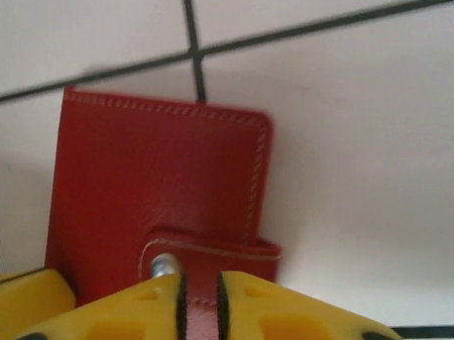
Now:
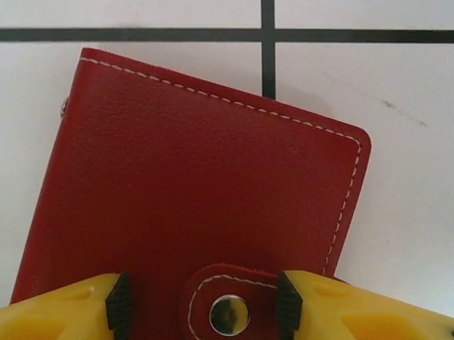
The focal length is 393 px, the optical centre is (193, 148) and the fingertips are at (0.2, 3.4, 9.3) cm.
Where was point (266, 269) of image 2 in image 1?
[195, 232]
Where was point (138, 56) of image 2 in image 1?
[103, 89]
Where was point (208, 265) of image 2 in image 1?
[152, 231]
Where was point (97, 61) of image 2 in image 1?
[73, 99]
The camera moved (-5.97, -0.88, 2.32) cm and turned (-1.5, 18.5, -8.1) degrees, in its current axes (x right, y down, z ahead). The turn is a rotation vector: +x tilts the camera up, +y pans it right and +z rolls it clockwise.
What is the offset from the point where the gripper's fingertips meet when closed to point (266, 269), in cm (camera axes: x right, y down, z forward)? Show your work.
In image 1: (195, 232)
Lens distortion: small
With the camera's turn undone = (195, 232) rotated by (1.5, -18.5, 8.1) degrees = (52, 216)
Shift in x = 52 - 266 = -214 px
Pixels from centre = 52 - 193 = -141 px
Depth = (focal length * move right - pixels from centre * move ahead) / shift = (393 * (-5.97) - (-141) * 2.32) / (-214) = (-2346.21 - (-327.12)) / (-214) = -2019.09 / (-214) = 9.4 cm
Right of the camera = (x - centre x) * depth / focal length = (266 - 193) * 9.4 / 393 = 1.7 cm
Down from the camera = (y - centre y) * depth / focal length = (269 - 148) * 9.4 / 393 = 2.9 cm
Offset = (right, down, depth) - fingertips = (1.7, 2.9, 9.4) - (0.2, 3.4, 9.3) = (1.5, -0.5, 0.1) cm
Between the fingers? yes
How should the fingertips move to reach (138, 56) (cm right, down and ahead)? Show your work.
In image 1: (103, 89)
Lens distortion: small
With the camera's turn undone = (103, 89) rotated by (1.5, -18.5, 8.1) degrees = (-35, 46)
Shift in x = -35 - 138 = -173 px
Pixels from centre = -35 - 193 = -228 px
Depth = (focal length * move right - pixels from centre * move ahead) / shift = (393 * (-5.97) - (-228) * 2.32) / (-173) = (-2346.21 - (-528.96)) / (-173) = -1817.25 / (-173) = 10.5 cm
Right of the camera = (x - centre x) * depth / focal length = (138 - 193) * 10.5 / 393 = -1.5 cm
Down from the camera = (y - centre y) * depth / focal length = (56 - 148) * 10.5 / 393 = -2.5 cm
Offset = (right, down, depth) - fingertips = (-1.5, -2.5, 10.5) - (0.2, 3.4, 9.3) = (-1.7, -5.9, 1.2) cm
Between the fingers? no
